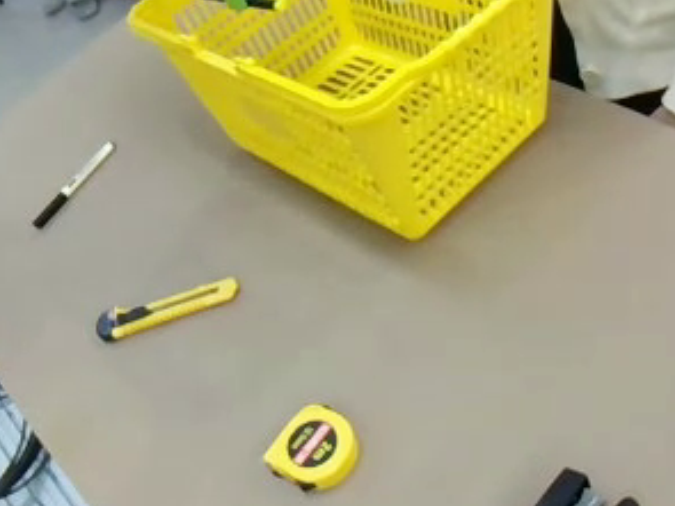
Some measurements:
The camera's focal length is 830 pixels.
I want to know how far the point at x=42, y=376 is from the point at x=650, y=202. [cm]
Straight line: 58.1 centimetres.
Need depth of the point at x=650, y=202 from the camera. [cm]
66.9 centimetres or so.
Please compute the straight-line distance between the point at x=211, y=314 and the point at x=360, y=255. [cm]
Straight line: 14.4 centimetres.
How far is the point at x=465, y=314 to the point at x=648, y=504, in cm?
They're about 21.5 centimetres apart.
